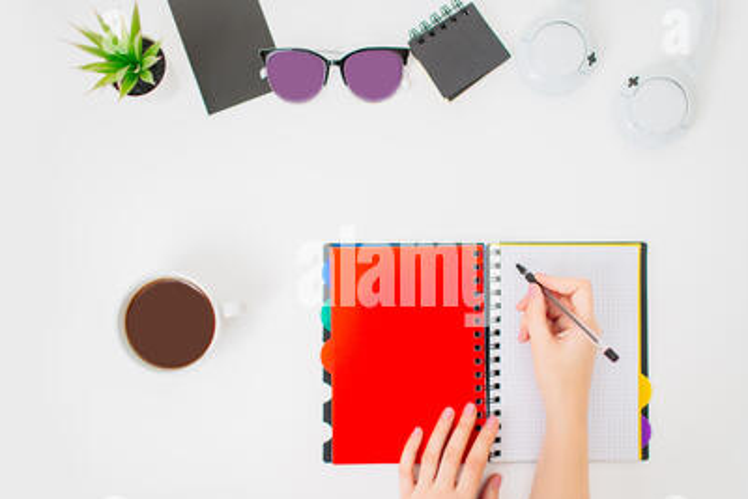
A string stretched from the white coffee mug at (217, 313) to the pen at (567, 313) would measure 0.33 m.
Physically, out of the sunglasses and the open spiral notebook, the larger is the open spiral notebook.
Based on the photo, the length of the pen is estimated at 0.13 m.
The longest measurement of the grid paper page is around 0.21 m.
